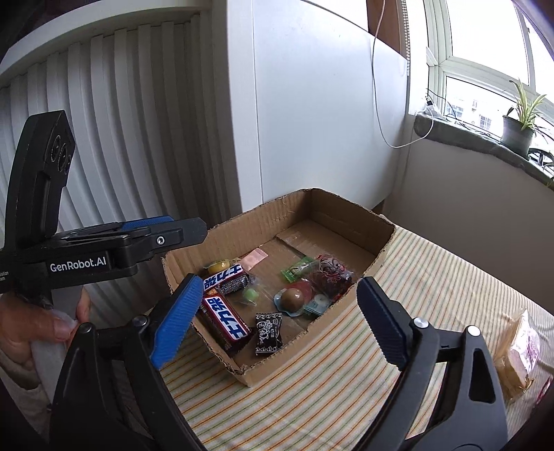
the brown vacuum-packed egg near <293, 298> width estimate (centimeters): 2.6
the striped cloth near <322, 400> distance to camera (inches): 5.4
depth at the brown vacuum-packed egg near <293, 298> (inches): 8.7
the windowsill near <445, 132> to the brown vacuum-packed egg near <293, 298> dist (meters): 0.696
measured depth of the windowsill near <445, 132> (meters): 0.490
